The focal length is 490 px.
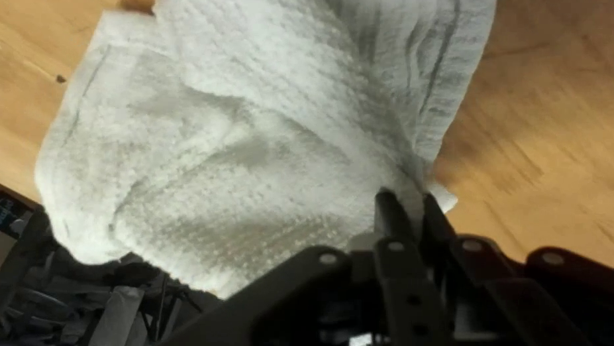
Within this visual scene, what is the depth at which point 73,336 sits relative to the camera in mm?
3330

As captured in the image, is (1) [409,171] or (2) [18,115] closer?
(1) [409,171]

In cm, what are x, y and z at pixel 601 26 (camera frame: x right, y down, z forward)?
(10.3, -5.1, 16.6)

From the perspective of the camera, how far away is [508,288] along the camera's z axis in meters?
0.101

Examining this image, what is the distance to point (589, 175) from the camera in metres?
0.226

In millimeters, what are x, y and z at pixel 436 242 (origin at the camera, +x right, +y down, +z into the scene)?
(37, 20, 139)

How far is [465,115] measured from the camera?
0.212m

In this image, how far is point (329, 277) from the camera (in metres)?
0.115

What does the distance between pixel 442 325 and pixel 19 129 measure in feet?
0.937

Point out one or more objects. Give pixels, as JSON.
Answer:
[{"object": "white cloth", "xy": [263, 136]}]

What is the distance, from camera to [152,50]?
7.94 inches

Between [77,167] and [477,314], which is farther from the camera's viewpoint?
[77,167]

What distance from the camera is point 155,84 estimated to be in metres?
0.202

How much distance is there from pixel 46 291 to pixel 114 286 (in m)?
0.413

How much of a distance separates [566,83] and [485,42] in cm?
4.4

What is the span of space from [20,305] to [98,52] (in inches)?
131.69

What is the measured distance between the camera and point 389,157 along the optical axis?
0.162 meters
